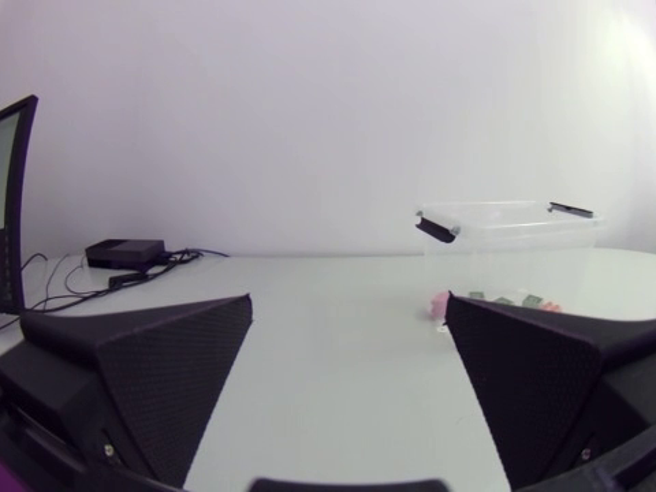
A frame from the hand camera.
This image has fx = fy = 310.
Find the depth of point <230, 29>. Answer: About 64.0 centimetres.
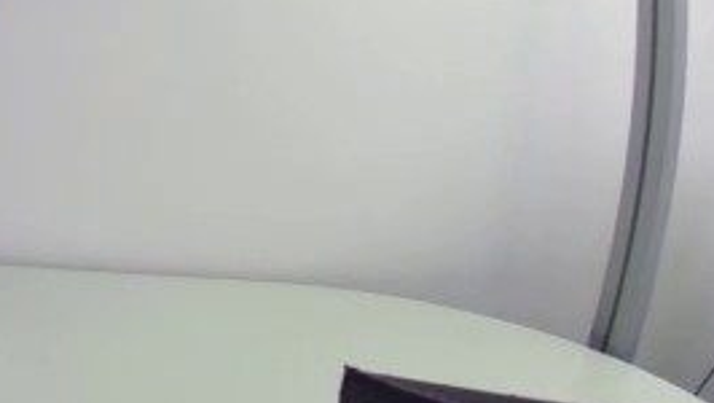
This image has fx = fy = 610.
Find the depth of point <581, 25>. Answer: About 87.5 centimetres.
